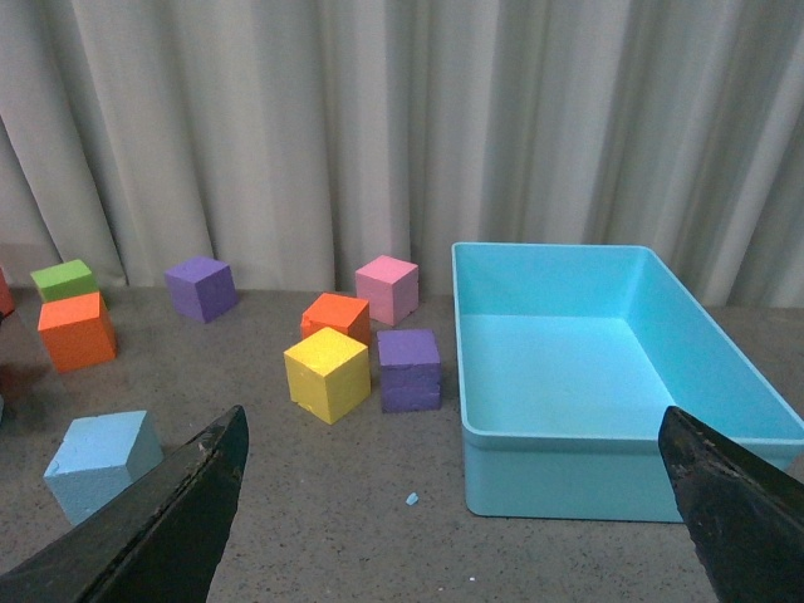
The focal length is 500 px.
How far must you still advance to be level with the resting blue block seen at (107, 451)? approx. 19.3 centimetres
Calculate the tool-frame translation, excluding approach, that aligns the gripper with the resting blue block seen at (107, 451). left by 23.1 centimetres, then down by 21.2 centimetres
